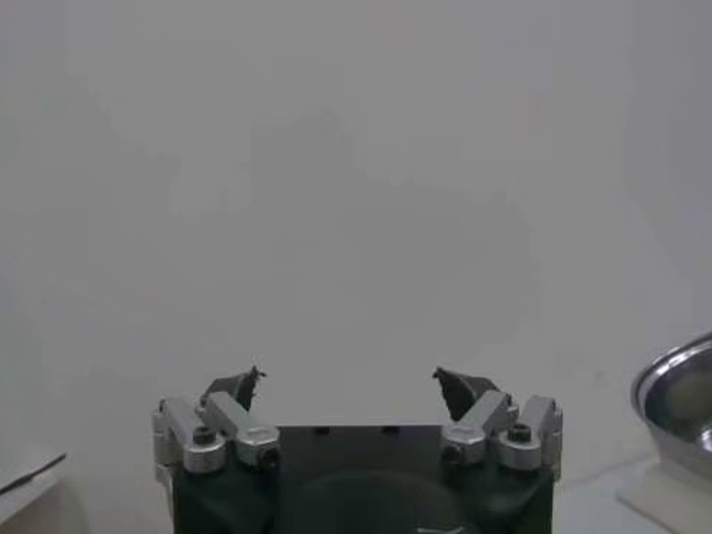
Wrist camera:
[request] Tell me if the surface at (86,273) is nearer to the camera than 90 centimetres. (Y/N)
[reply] Y
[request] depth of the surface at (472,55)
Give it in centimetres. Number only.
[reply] 63.7
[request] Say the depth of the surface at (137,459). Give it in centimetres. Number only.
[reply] 66.2
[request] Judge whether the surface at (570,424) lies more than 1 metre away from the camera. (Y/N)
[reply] N
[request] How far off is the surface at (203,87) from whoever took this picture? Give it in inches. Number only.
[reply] 24.5
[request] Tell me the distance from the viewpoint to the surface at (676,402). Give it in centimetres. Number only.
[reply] 40.5
